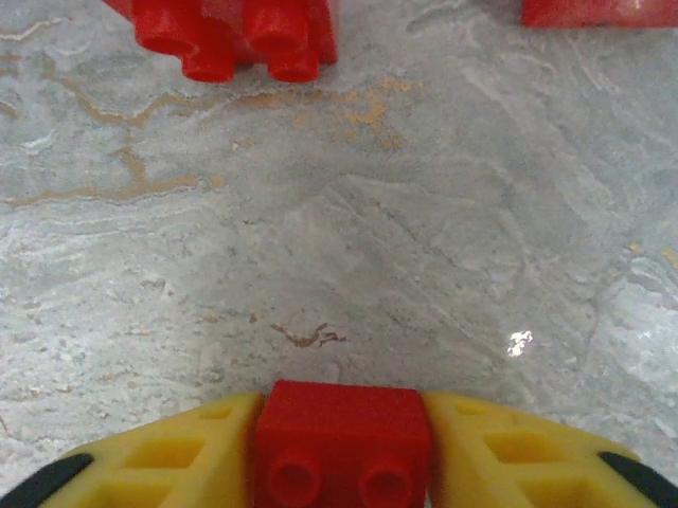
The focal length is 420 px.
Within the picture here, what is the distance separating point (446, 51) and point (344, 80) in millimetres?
21

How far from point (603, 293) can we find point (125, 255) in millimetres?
103

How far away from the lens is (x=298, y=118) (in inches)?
3.32

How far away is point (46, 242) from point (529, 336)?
0.108 m

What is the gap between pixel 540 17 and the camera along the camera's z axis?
0.238ft

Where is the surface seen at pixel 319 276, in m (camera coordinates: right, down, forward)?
(-0.004, 0.005, 0.089)

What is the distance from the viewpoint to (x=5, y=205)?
3.54 inches

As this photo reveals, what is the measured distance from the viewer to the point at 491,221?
3.36 inches

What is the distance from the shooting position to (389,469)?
7.2 centimetres

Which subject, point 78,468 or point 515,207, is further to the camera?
point 515,207

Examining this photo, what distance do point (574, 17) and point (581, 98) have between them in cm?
1.5

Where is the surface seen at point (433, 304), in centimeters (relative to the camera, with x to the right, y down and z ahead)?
(2.0, 1.1, 8.8)

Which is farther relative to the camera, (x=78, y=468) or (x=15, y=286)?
(x=15, y=286)

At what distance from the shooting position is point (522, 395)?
0.090 m

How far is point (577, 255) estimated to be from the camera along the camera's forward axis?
85mm

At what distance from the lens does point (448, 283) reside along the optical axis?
87 millimetres

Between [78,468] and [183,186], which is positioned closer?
[78,468]
